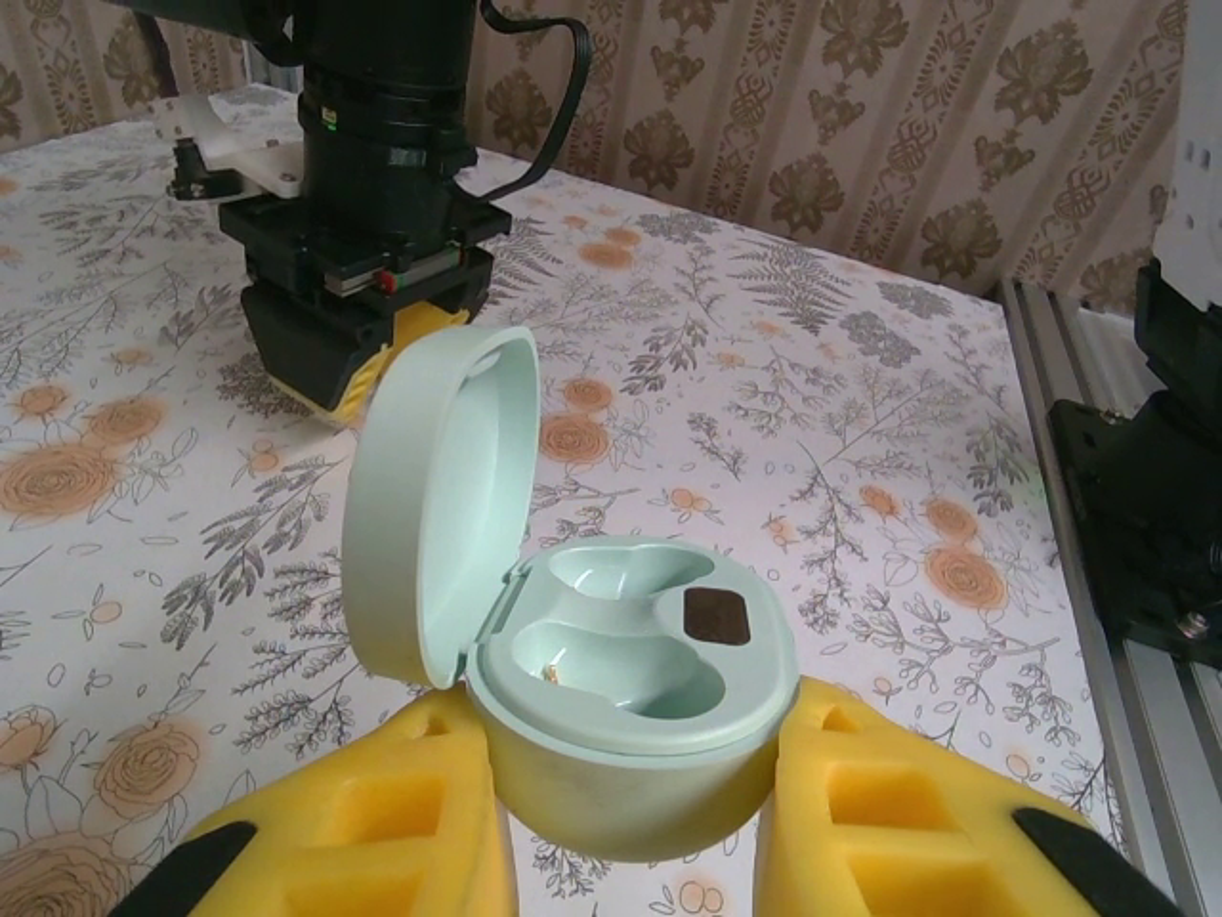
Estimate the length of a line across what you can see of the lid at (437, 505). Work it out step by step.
Real span ≈ 3.8 cm
Endpoints: (413, 680), (463, 326)
Apparent span = √((463 − 413)² + (680 − 326)²) = 358 px
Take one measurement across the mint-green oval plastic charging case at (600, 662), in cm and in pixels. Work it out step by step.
Real span ≈ 5.7 cm
Endpoints: (369, 416), (747, 818)
Apparent span = √((747 − 369)² + (818 − 416)²) = 552 px
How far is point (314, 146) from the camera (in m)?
0.268
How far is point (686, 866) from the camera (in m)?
0.230
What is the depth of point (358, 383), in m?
0.309
